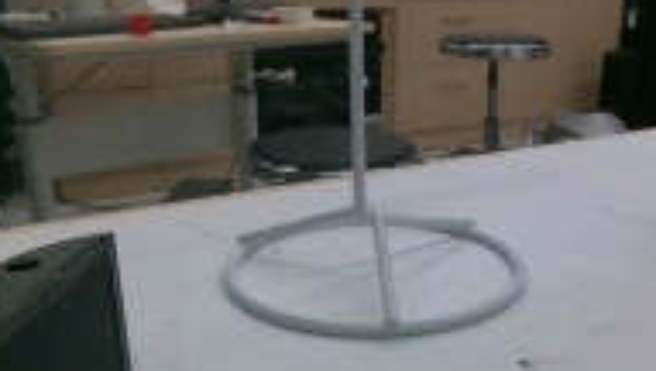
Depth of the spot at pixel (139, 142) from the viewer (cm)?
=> 199 centimetres
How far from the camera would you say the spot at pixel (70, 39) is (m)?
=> 1.48 metres
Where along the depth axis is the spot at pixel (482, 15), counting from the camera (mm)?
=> 3181 millimetres
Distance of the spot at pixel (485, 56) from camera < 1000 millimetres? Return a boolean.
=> false
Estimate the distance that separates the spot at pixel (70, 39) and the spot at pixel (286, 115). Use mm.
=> 1345 millimetres
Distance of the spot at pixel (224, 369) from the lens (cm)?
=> 27 centimetres
